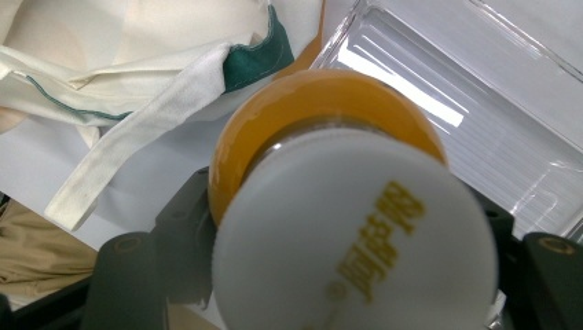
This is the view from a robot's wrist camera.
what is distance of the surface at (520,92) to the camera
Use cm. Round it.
Depth: 25 centimetres.

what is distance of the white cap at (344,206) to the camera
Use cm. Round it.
Depth: 6 centimetres.

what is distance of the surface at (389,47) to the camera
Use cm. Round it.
Depth: 25 centimetres.

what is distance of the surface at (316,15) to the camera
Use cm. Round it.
Depth: 19 centimetres.

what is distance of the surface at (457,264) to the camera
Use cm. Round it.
Depth: 6 centimetres.

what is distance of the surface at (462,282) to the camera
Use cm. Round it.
Depth: 6 centimetres.

